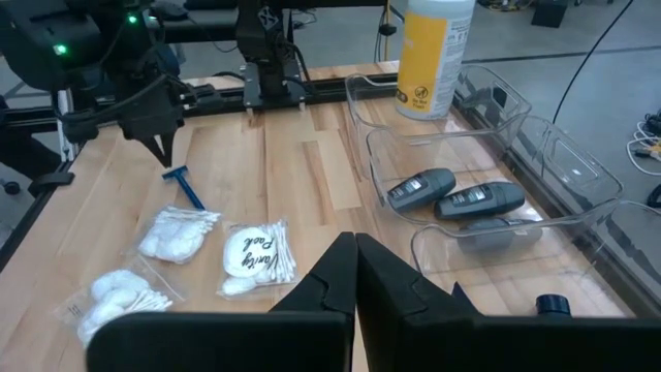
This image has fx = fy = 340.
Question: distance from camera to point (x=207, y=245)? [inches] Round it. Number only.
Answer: 17

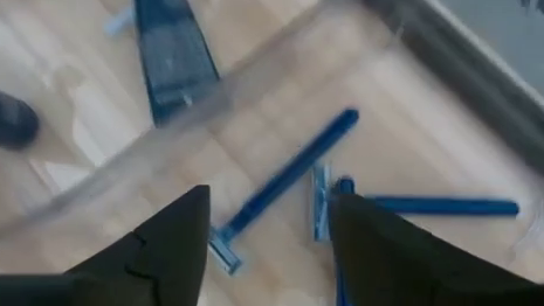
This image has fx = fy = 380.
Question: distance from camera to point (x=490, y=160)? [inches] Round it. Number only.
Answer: 9

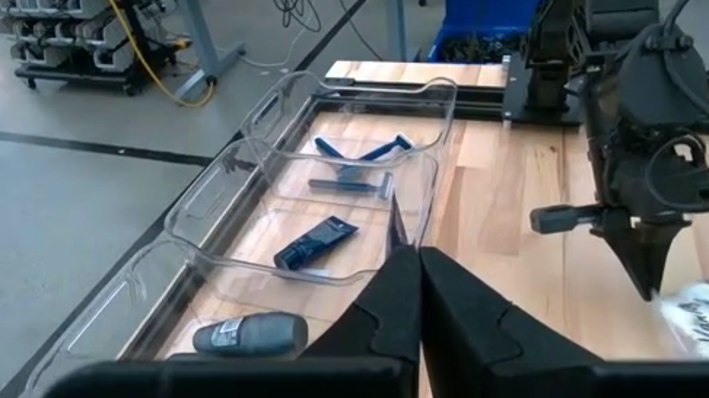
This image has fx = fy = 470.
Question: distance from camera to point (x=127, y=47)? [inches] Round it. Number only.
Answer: 109

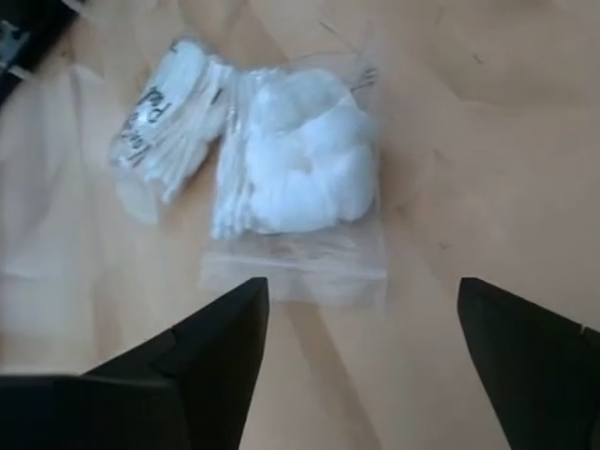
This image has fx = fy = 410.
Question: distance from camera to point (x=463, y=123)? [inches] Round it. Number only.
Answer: 6

